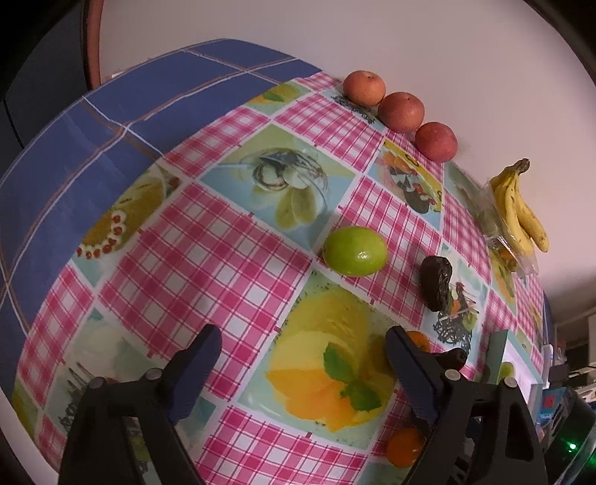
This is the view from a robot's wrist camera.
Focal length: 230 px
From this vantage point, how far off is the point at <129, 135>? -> 0.163 meters
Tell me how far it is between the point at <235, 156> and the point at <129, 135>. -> 0.129 meters
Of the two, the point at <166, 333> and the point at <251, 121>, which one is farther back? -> the point at <251, 121>
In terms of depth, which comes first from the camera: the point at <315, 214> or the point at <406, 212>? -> the point at <315, 214>
